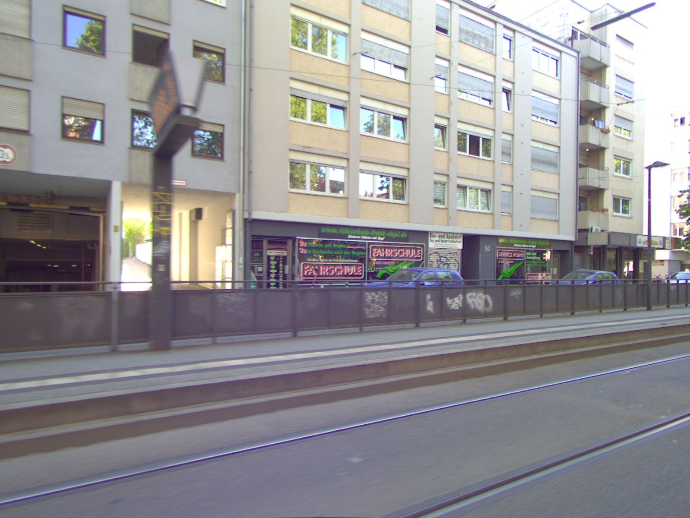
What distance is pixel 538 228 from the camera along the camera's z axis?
2637cm

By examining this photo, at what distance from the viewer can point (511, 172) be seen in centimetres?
2481

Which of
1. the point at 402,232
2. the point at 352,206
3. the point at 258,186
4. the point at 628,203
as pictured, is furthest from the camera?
the point at 628,203

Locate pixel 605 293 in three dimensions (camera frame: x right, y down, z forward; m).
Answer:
(7.84, 0.99, 13.18)

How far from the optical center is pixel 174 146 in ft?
18.2

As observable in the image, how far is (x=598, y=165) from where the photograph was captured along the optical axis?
98.5 feet

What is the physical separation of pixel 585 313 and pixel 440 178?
11.7m

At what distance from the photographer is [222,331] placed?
669 cm

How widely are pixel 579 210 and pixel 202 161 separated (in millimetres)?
24378

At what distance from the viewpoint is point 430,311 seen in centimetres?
922

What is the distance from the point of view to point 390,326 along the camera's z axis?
27.9 ft

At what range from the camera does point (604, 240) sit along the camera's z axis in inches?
1074

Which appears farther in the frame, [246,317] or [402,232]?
[402,232]

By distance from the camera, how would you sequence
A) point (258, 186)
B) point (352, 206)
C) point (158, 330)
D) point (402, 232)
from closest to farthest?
point (158, 330) → point (258, 186) → point (352, 206) → point (402, 232)

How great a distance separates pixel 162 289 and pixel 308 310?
2.52 meters

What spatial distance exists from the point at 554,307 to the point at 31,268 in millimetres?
60567

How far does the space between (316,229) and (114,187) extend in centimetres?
779

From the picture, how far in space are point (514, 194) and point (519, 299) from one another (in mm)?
15706

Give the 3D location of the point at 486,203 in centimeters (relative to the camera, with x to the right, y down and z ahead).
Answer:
(781, -293, 2392)

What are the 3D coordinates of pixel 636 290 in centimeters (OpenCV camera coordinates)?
(943, 100, 1421)

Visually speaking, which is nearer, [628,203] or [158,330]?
[158,330]

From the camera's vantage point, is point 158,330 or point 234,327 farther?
point 234,327

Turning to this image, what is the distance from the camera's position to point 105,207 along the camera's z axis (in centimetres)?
1522
